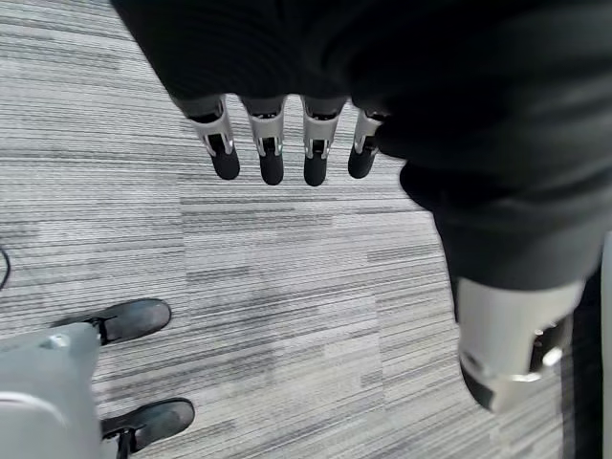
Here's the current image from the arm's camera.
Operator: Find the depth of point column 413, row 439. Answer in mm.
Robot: 819 millimetres
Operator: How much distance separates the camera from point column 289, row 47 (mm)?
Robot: 64 millimetres
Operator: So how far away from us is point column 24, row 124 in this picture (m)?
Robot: 0.502 metres
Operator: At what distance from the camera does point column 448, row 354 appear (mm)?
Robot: 879 millimetres
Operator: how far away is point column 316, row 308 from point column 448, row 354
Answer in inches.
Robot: 18.0 inches
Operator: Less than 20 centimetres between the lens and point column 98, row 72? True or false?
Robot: False
